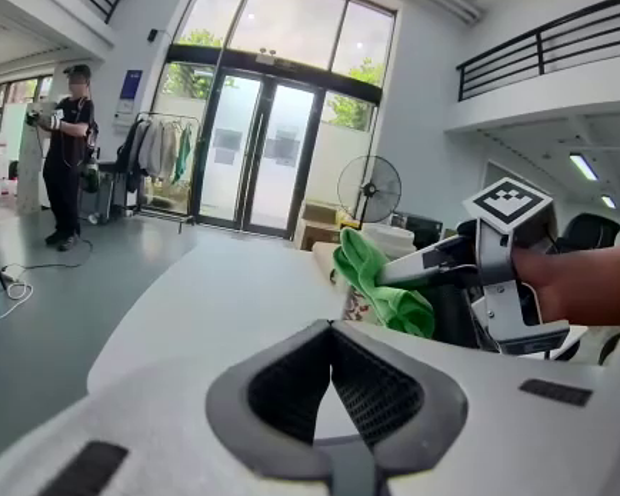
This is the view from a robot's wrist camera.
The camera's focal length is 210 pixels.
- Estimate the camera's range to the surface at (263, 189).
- About 319 cm
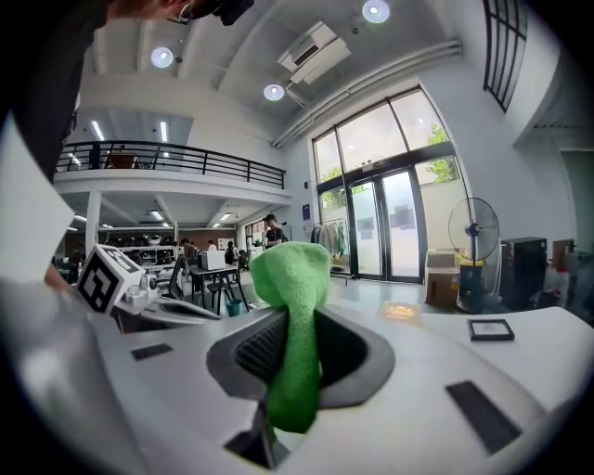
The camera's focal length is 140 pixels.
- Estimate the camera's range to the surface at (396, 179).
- About 259 cm
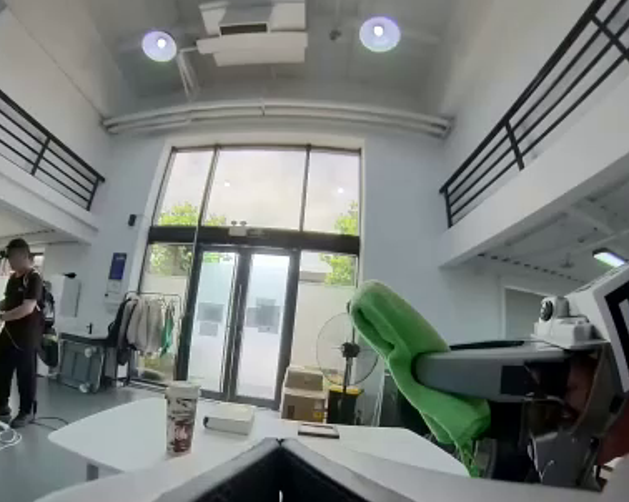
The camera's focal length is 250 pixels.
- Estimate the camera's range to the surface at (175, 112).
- About 400 cm
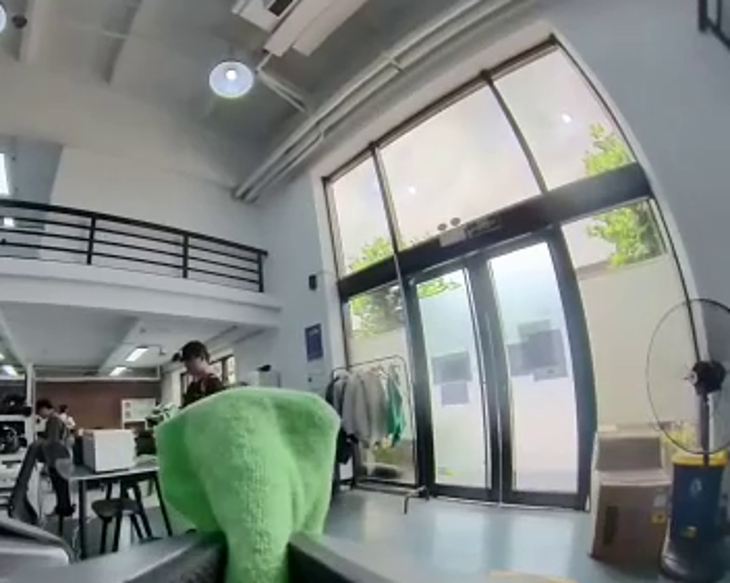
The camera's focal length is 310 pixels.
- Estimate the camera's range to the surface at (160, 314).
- About 319 cm
